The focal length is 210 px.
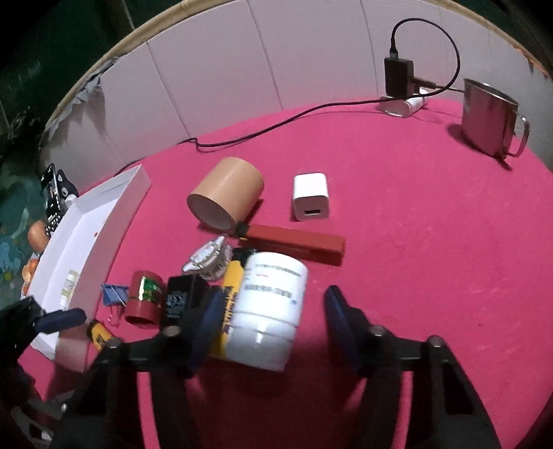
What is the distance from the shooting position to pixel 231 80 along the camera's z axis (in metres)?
0.306

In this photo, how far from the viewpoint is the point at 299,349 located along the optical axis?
4.29 inches

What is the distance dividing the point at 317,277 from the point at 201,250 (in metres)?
0.089

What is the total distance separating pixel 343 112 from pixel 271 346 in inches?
13.65

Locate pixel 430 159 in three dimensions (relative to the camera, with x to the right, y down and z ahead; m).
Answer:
(0.174, -0.083, 0.179)

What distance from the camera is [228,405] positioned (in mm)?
93

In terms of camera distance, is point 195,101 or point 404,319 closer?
point 404,319

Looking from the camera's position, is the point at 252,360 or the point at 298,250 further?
the point at 298,250

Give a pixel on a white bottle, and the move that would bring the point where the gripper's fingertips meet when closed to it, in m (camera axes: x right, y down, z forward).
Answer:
[268,311], offset (-0.004, 0.000, -0.035)

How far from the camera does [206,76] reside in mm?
296

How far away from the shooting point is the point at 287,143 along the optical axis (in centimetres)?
26.4

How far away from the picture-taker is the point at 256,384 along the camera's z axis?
0.100 metres

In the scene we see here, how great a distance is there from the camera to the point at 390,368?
2.10 inches

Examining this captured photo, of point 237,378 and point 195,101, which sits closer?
point 237,378

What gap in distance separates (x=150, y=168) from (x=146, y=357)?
0.396 metres

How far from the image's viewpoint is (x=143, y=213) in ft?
0.829

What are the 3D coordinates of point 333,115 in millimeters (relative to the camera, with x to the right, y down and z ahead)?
(96, -191, 297)
